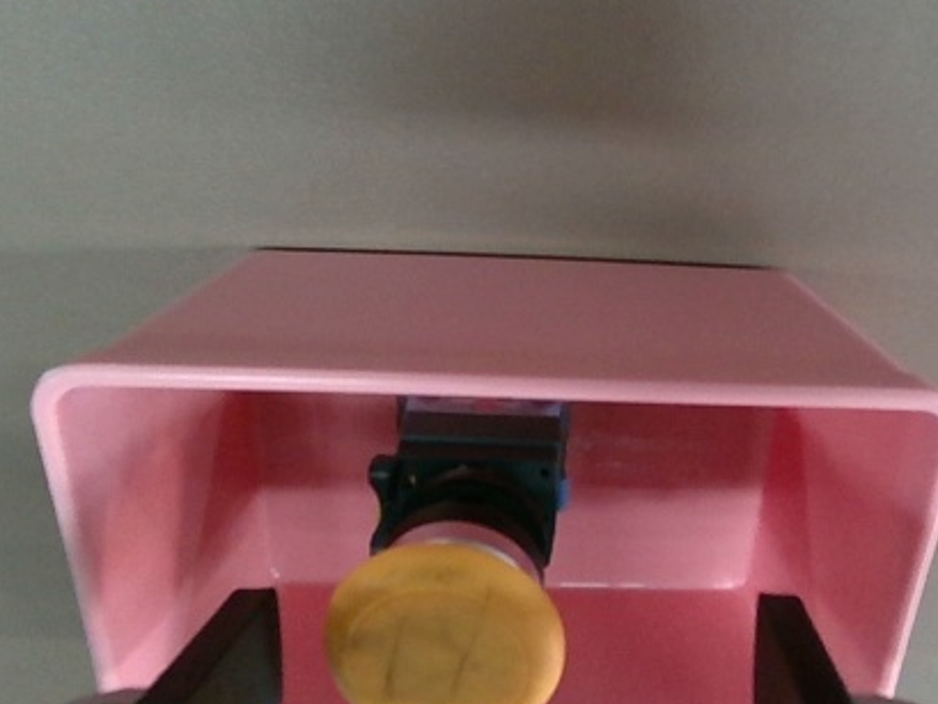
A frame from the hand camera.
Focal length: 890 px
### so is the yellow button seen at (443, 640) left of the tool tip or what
yes

